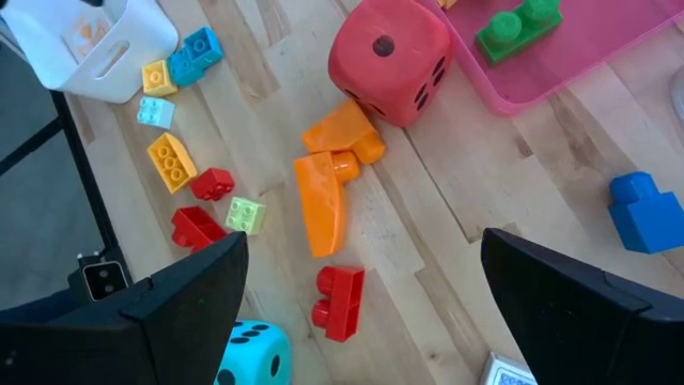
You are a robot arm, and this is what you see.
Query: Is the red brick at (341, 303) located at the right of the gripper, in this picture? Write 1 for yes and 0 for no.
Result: 0
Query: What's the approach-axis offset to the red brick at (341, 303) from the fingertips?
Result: 161 millimetres forward.
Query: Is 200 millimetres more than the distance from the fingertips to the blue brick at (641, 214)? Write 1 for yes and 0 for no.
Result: 0
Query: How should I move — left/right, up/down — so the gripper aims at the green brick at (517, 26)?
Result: 132 millimetres right and 83 millimetres up.
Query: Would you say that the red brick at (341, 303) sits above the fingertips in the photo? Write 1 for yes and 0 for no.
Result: 0.
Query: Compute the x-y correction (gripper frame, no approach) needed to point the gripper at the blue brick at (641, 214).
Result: 211 millimetres right and 49 millimetres down.
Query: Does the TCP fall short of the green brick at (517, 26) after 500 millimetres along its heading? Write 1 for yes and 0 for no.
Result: 0
